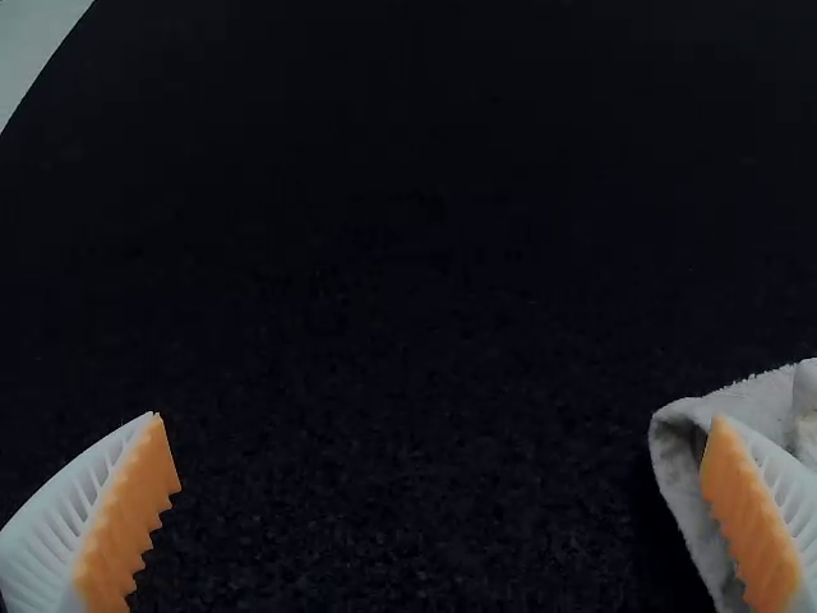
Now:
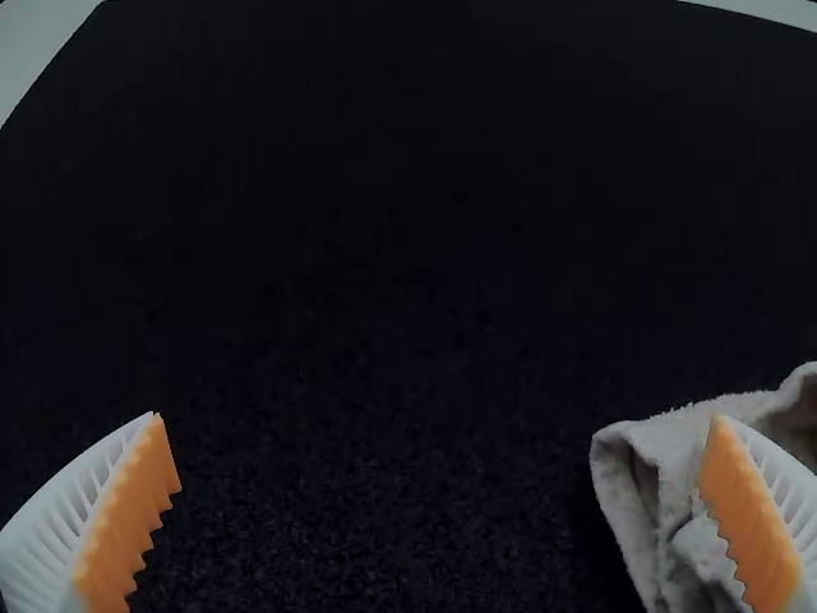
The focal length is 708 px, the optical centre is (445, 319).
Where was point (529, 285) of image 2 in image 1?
[570, 258]
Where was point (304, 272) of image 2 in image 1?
[333, 256]
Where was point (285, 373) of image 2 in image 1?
[319, 364]
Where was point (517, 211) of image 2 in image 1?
[552, 182]
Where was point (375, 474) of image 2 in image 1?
[421, 467]
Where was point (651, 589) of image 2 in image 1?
[718, 576]
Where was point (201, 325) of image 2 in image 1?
[226, 317]
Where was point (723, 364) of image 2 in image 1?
[774, 332]
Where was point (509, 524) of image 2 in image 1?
[566, 513]
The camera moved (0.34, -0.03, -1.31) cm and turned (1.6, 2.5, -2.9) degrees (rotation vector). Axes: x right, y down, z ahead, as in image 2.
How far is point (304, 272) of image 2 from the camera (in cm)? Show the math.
In image 1: (333, 256)
Lens distortion: small
Without the rotation = (333, 256) rotated by (-1.6, -2.5, 2.9) degrees = (304, 269)
Parallax in y = 269 - 272 = -3 px, too small to triangulate
Depth by eye ≈ 25.9 cm
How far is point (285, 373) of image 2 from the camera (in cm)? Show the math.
In image 1: (319, 364)
Lens distortion: small
Without the rotation = (319, 364) rotated by (-1.6, -2.5, 2.9) degrees = (284, 377)
Parallax in y = 377 - 373 = 4 px, too small to triangulate
Depth by eye ≈ 22.3 cm
